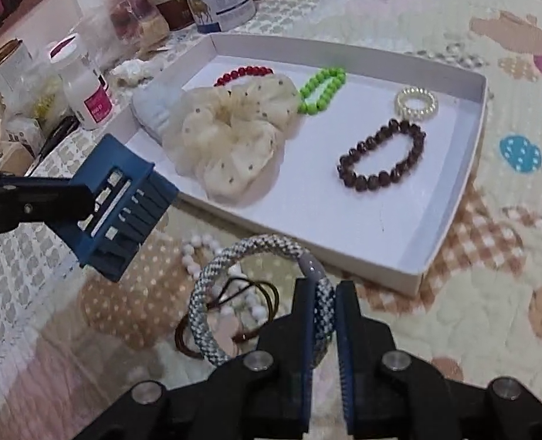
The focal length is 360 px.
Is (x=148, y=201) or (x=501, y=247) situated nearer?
(x=148, y=201)

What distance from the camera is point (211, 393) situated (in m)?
0.067

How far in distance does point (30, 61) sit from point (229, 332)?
19.10 inches

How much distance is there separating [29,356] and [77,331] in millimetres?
69

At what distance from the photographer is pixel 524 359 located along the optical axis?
0.165 meters

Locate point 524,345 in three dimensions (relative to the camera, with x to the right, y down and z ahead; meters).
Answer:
(0.150, 0.080, 0.169)

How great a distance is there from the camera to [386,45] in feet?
1.197

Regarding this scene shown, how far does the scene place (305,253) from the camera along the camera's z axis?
0.136m

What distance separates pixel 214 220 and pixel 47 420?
8.98 inches

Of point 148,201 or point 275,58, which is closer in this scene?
point 148,201

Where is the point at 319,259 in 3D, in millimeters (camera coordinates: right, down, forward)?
(31, 26, 231)

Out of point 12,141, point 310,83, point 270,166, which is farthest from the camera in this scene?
point 12,141

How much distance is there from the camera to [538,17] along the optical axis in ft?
1.133

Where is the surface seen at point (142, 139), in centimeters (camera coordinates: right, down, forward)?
(-14.3, -8.6, 37.1)

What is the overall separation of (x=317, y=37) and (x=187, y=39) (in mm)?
215

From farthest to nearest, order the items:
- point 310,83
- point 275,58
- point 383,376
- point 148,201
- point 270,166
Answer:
point 275,58 → point 310,83 → point 270,166 → point 148,201 → point 383,376

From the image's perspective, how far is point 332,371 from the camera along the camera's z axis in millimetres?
200

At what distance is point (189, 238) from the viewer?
11.06 inches

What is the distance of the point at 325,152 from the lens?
0.289 m

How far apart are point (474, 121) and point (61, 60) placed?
445 millimetres

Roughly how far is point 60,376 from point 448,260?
0.310 meters

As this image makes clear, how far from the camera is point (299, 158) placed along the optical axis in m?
0.293

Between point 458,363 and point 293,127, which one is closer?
point 458,363
